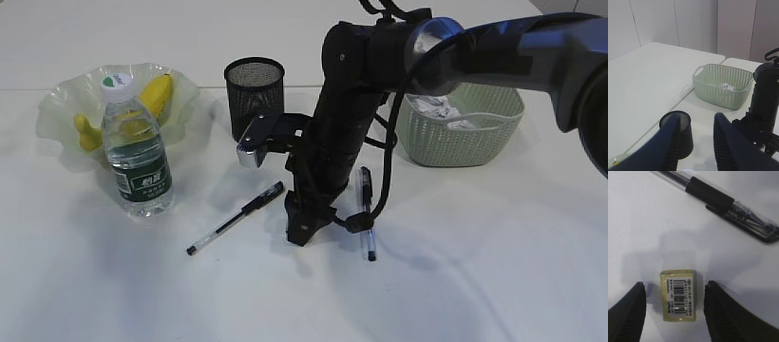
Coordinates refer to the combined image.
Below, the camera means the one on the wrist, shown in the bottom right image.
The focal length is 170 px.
estimated width of the small yellow barcoded eraser near (678, 300): 2.2 centimeters
the small yellow barcoded eraser near (678, 300) max extent: 3.4 centimeters
